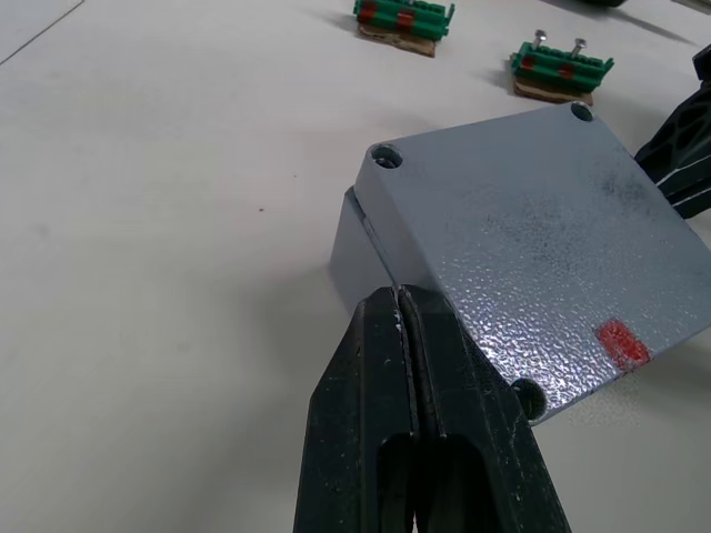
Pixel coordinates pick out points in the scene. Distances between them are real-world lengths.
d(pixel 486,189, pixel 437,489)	0.070m.
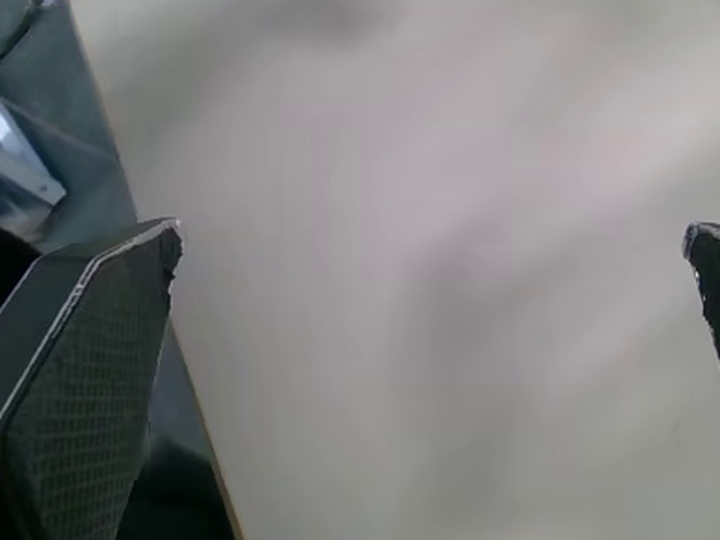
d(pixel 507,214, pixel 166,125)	0.147m.
